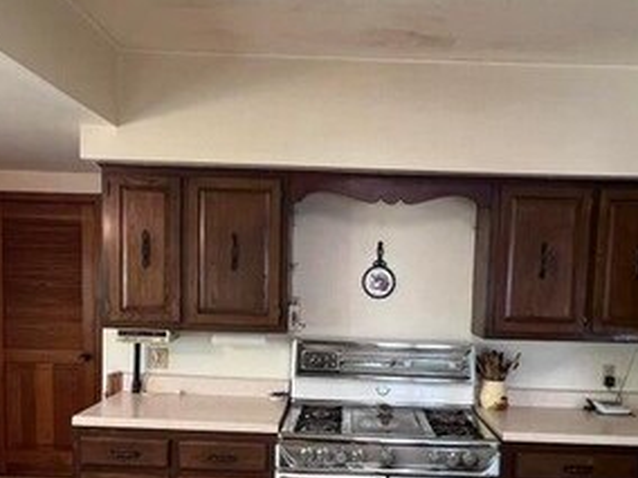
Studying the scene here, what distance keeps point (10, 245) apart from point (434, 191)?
10.2 feet

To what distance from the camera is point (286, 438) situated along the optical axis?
2518 mm

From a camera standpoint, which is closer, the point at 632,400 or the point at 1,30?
the point at 1,30

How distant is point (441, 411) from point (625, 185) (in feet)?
4.57

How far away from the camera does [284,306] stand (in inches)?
113

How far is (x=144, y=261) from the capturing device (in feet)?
9.52

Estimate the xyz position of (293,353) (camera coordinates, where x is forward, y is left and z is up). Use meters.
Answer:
(3.03, 0.13, -0.60)

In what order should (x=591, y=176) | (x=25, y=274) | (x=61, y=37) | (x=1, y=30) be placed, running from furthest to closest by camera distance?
(x=25, y=274)
(x=591, y=176)
(x=61, y=37)
(x=1, y=30)

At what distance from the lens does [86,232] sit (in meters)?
4.37

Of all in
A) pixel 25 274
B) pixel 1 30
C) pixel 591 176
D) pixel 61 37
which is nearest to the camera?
pixel 1 30

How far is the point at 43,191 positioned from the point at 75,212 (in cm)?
24

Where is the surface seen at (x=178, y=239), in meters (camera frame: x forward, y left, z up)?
(2.91, 0.66, -0.02)

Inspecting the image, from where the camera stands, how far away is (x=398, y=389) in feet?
9.69

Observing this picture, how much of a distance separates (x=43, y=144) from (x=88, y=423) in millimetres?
1606

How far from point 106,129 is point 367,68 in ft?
3.99

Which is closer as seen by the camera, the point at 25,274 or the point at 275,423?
the point at 275,423

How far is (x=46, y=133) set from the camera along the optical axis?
312 cm

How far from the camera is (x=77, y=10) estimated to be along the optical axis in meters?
2.47

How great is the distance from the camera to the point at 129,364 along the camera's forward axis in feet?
10.3

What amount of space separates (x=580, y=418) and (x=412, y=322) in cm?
96

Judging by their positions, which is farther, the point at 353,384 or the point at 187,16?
the point at 353,384

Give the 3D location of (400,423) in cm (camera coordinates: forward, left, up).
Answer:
(270, -38, -87)

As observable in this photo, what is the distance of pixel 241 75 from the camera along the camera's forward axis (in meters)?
2.89
